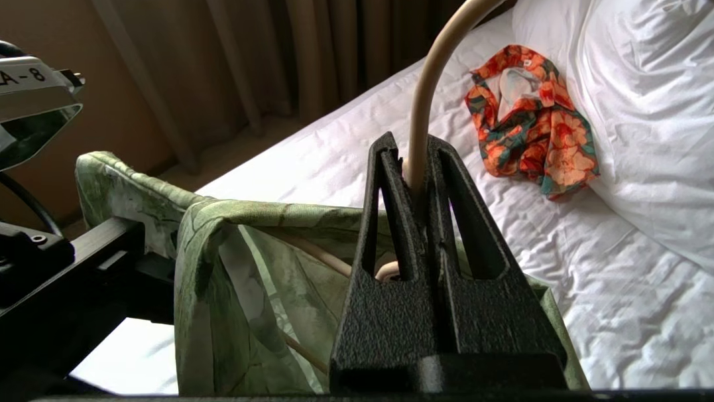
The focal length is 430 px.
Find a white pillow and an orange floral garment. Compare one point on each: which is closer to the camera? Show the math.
White pillow: pixel (685, 123), depth ≈ 77.8 cm
Orange floral garment: pixel (532, 116), depth ≈ 93.4 cm
Comparison: 77.8 < 93.4
Answer: white pillow
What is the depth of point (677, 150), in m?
0.789
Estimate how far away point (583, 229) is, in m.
0.892
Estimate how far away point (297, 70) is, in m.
1.810
